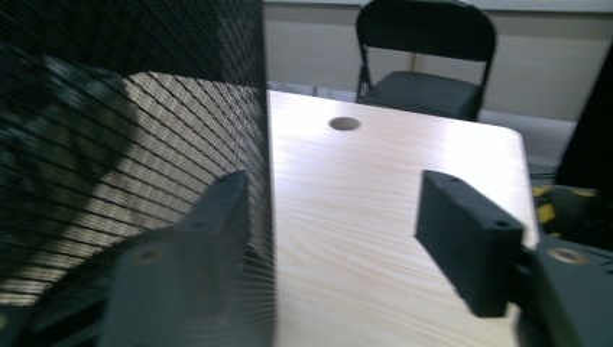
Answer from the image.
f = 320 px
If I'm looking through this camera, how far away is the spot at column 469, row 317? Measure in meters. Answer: Roughly 0.240 m
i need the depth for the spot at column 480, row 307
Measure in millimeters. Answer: Roughly 73 mm
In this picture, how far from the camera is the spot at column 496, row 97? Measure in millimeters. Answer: Roughly 1423 mm
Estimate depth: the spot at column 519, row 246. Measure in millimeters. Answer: Roughly 68 mm
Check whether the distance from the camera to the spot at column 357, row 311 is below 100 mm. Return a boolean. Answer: False
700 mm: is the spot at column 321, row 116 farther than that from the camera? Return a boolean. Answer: False
